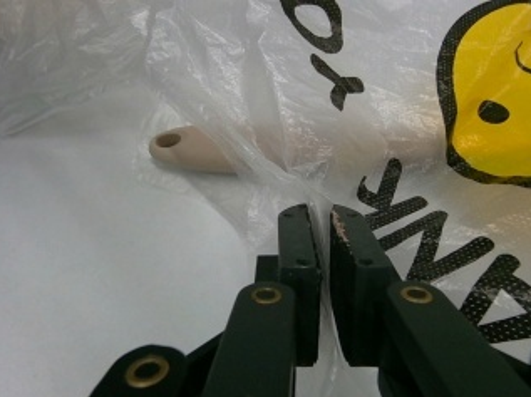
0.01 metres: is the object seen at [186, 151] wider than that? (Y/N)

Y

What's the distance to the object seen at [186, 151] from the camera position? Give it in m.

0.163

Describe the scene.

A dark two-fingered gripper is closed around a fold of a see-through plastic bag on a white surface. The bag has black lettering and part of a yellow smiley face printed on it. A beige handle with a hole in its end shows through the plastic.

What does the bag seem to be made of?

Thin, clear plastic

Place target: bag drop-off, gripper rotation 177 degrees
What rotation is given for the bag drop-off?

177 degrees

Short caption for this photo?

Gripper pinching a plastic bag

